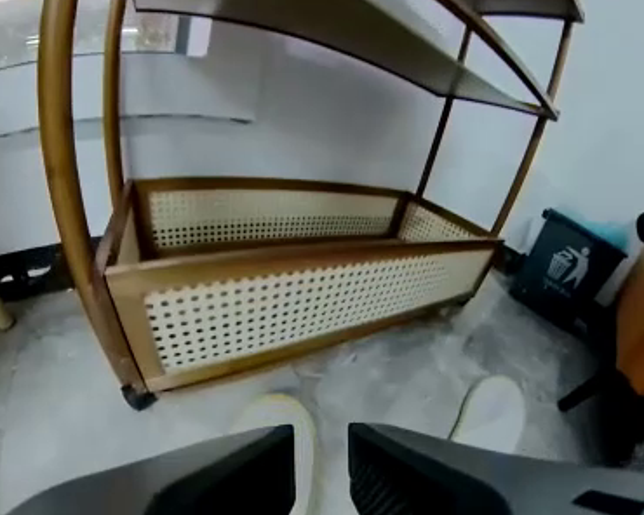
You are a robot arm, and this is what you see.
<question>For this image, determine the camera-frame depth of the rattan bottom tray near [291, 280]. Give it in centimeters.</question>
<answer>26 cm.</answer>
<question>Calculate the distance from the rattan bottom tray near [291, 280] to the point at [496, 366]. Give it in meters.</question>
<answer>That's roughly 0.45 m.</answer>
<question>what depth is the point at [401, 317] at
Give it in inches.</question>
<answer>I'd say 17 in.</answer>
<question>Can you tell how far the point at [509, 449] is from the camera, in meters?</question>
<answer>0.27 m or so.</answer>
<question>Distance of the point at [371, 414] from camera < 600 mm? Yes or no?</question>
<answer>Yes</answer>
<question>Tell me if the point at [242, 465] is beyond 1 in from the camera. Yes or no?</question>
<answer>Yes</answer>
